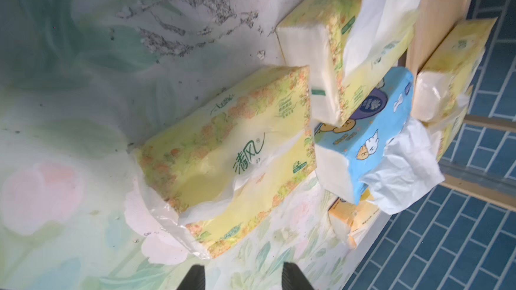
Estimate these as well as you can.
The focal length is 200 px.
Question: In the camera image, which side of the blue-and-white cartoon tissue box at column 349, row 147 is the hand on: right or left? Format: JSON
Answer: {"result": "left"}

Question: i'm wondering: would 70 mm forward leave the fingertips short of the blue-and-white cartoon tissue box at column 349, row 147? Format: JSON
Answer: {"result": true}

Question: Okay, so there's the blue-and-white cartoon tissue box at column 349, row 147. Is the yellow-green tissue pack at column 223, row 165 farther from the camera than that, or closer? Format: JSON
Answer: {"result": "closer"}

